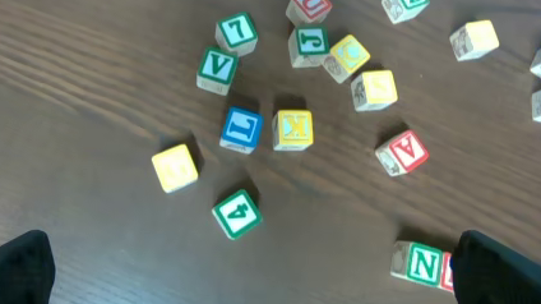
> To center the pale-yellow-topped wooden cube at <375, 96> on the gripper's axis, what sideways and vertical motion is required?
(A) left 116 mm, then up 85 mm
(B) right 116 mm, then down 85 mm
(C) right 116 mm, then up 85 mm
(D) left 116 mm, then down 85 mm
B
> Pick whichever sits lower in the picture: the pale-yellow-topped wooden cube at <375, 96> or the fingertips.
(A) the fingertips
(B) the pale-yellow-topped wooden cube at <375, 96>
A
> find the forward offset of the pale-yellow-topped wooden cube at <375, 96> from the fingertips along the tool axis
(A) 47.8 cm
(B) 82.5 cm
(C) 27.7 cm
C
